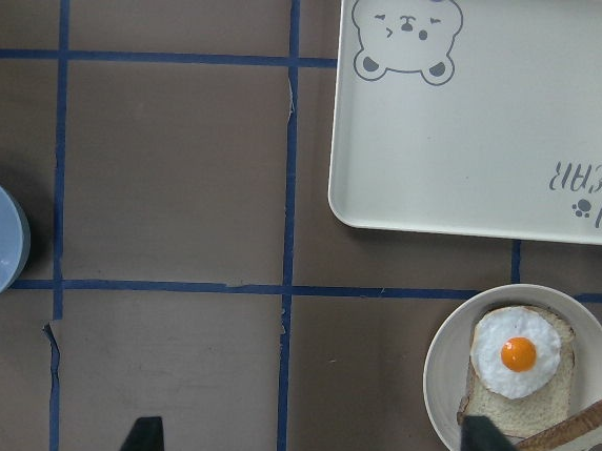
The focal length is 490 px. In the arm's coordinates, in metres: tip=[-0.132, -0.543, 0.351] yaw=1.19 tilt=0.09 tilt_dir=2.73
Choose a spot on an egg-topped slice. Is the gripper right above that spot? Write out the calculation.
Egg-topped slice: pixel (516, 344)
Spot straight below the gripper: (281, 303)
Error right in the picture ≈ 0.231 m
Error up in the picture ≈ -0.040 m
Picture right, in the arm's axes = (cos(yaw), sin(yaw)) = (cos(1.19), sin(1.19)) = (0.372, 0.928)
Picture up, in the arm's axes = (-sin(yaw), cos(yaw)) = (-0.928, 0.372)
Move = error right × picture right + error up × picture up = 0.231 × (0.372, 0.928) + (-0.040) × (-0.928, 0.372) = (0.123, 0.199) m
Goal = tip + move = (-0.132, -0.543) + (0.123, 0.199) = (-0.009, -0.344) m
Length of the move = √(0.123² + 0.199²) = 0.234 m
Lined up (within 0.02 m)? 0.234 ≥ 0.02, so no
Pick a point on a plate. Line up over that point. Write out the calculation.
Plate: pixel (446, 367)
Spot straight below the gripper: (281, 303)
Error right in the picture ≈ 0.172 m
Error up in the picture ≈ -0.068 m
Picture right, in the arm's axes = (cos(yaw), sin(yaw)) = (cos(1.19), sin(1.19)) = (0.372, 0.928)
Picture up, in the arm's axes = (-sin(yaw), cos(yaw)) = (-0.928, 0.372)
Move = error right × picture right + error up × picture up = 0.172 × (0.372, 0.928) + (-0.068) × (-0.928, 0.372) = (0.127, 0.134) m
Goal = tip + move = (-0.132, -0.543) + (0.127, 0.134) = (-0.005, -0.409) m
Length of the move = √(0.127² + 0.134²) = 0.185 m
Already lined up (within 0.02 m)? 0.185 ≥ 0.02, so no
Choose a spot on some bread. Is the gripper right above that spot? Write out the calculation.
Bread: pixel (523, 417)
Spot straight below the gripper: (281, 303)
Error right in the picture ≈ 0.246 m
Error up in the picture ≈ -0.118 m
Picture right, in the arm's axes = (cos(yaw), sin(yaw)) = (cos(1.19), sin(1.19)) = (0.372, 0.928)
Picture up, in the arm's axes = (-sin(yaw), cos(yaw)) = (-0.928, 0.372)
Move = error right × picture right + error up × picture up = 0.246 × (0.372, 0.928) + (-0.118) × (-0.928, 0.372) = (0.201, 0.184) m
Goal = tip + move = (-0.132, -0.543) + (0.201, 0.184) = (0.069, -0.359) m
Length of the move = √(0.201² + 0.184²) = 0.273 m
Lined up (within 0.02 m)? 0.273 ≥ 0.02, so no
